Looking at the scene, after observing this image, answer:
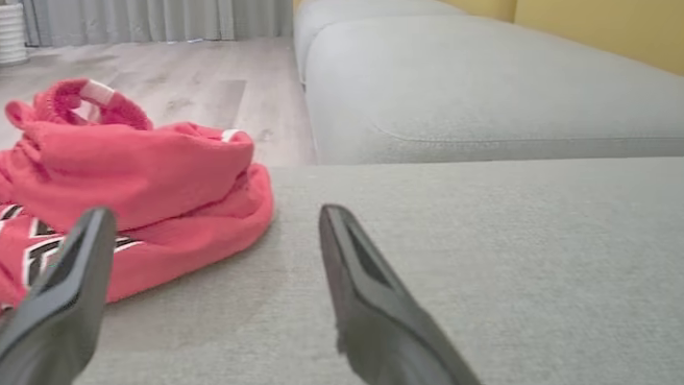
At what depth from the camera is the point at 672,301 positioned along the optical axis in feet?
0.999

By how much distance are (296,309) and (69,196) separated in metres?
0.137

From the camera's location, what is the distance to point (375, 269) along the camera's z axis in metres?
0.094

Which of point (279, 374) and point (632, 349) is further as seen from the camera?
point (632, 349)

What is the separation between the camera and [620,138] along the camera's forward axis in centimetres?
71.6

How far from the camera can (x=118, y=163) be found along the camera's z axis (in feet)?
0.819

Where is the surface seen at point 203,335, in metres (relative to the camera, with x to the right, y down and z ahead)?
(-0.070, 0.074, 0.256)

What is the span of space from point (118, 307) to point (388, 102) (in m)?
0.589

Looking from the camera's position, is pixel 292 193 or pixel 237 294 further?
pixel 292 193

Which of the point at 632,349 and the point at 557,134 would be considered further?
the point at 557,134

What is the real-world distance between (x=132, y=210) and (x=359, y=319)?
202 mm

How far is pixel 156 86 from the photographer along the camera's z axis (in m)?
2.315

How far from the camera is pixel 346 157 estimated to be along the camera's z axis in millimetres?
800

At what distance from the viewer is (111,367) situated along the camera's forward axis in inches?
9.11

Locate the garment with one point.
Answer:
(89,201)

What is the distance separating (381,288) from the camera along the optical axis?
8.9cm

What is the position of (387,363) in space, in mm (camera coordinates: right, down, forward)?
(7, 26, 82)

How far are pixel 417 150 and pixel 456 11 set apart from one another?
1289 millimetres
